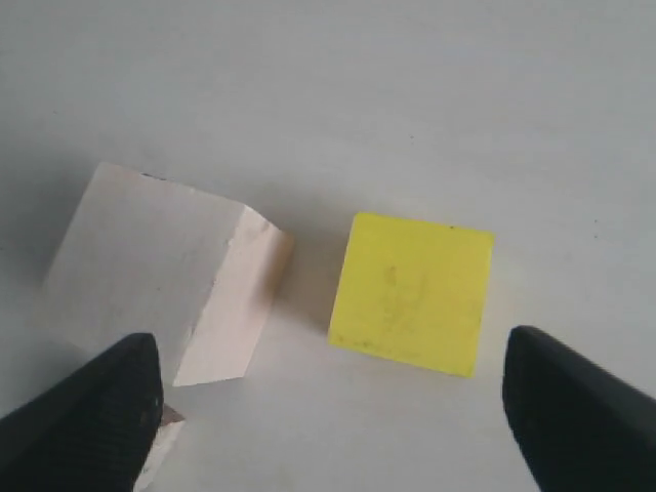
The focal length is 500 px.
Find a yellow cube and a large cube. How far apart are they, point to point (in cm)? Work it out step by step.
Yellow cube: pixel (413, 282), depth: about 21.1 cm
Large cube: pixel (171, 260), depth: about 21.4 cm
Offset across the image: about 10.2 cm
Depth offset = 21.4 - 21.1 = 0.3 cm
Total distance = sqrt(offset across the image^2 + depth offset^2) = sqrt(10.2^2 + 0.3^2) = 10.2 cm
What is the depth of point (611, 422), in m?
0.08
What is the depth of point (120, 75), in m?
0.35
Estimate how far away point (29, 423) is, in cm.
7.8
